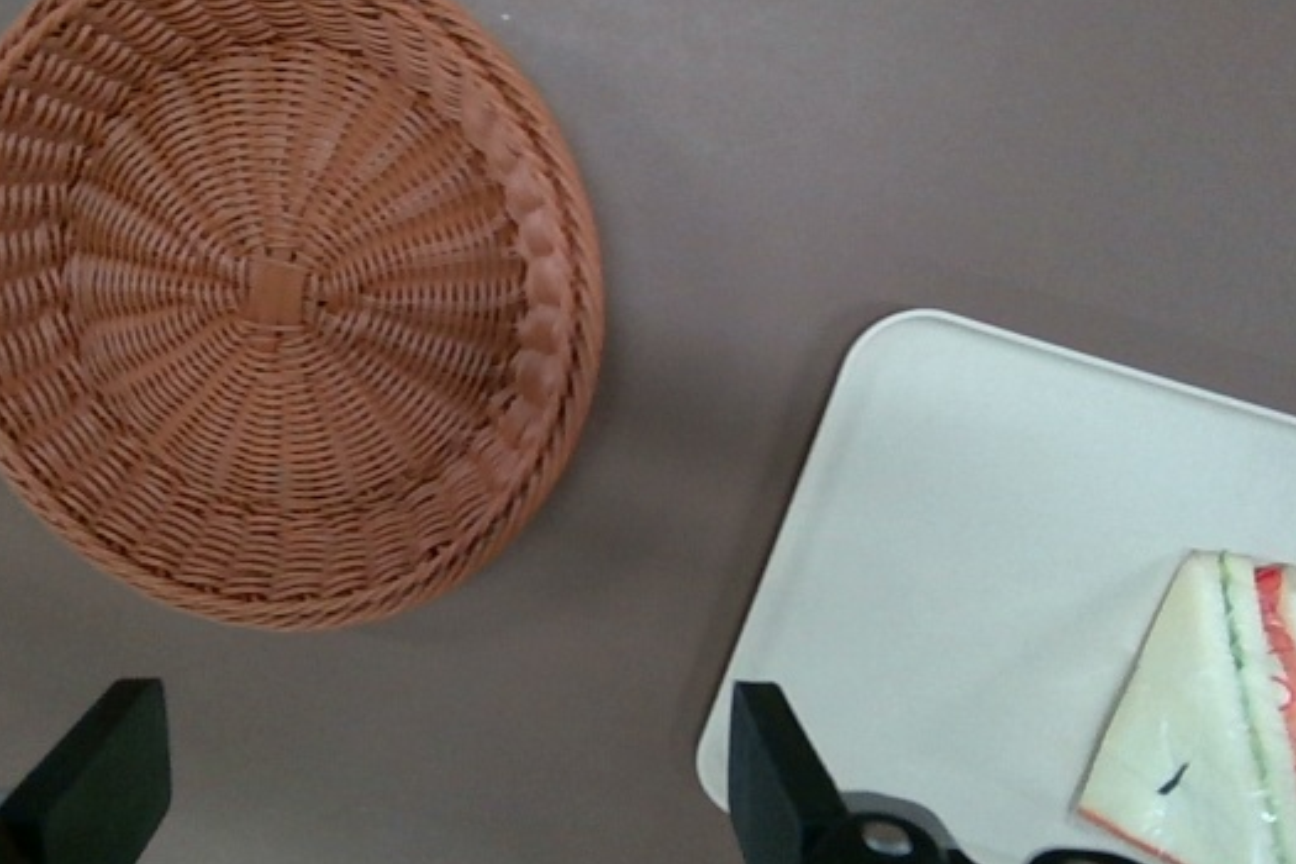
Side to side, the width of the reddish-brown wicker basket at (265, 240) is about 11.4 inches.
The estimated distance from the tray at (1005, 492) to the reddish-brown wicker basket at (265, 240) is 14.0 inches.
